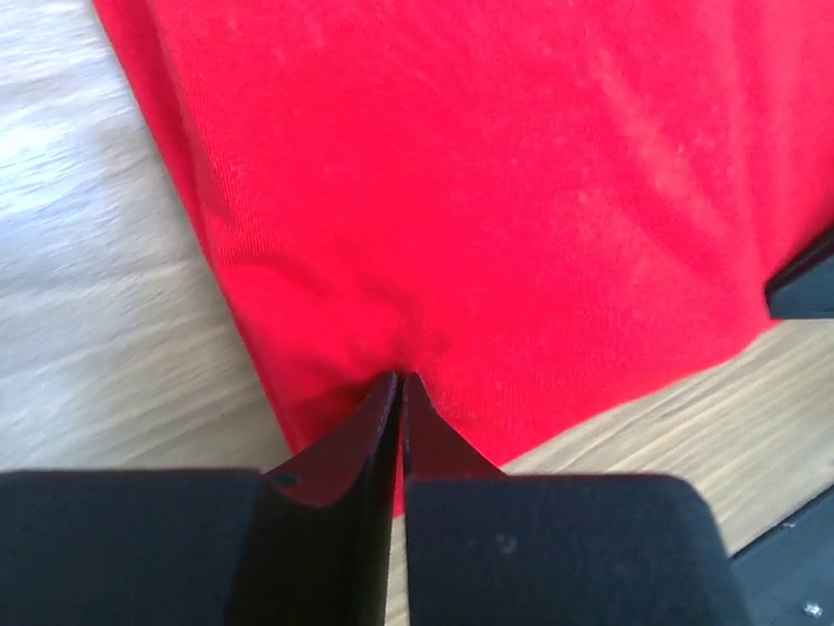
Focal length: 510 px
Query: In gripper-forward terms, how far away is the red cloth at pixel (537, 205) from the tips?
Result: around 43 millimeters
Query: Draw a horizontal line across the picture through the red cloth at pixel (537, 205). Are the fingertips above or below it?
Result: below
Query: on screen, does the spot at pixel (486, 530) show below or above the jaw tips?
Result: below
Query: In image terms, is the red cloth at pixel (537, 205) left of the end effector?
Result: no
